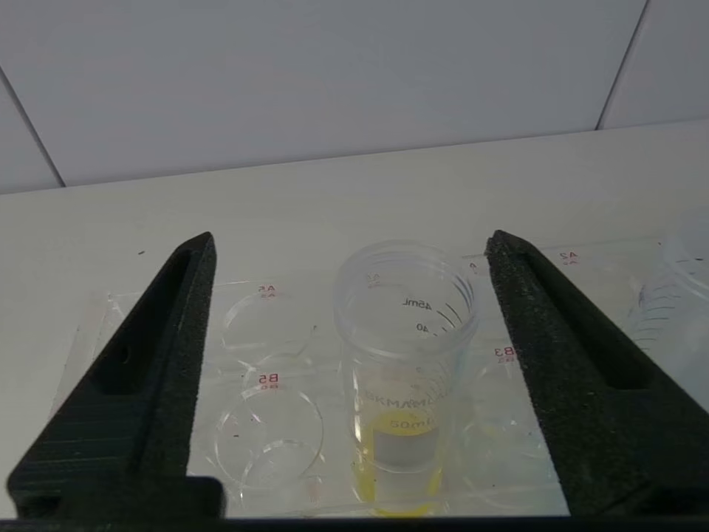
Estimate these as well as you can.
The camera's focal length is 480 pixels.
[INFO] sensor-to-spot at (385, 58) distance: 31 cm.
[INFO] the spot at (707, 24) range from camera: 33 cm.
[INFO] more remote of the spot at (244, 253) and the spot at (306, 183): The spot at (306, 183).
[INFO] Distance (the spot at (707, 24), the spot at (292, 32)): 27 cm.
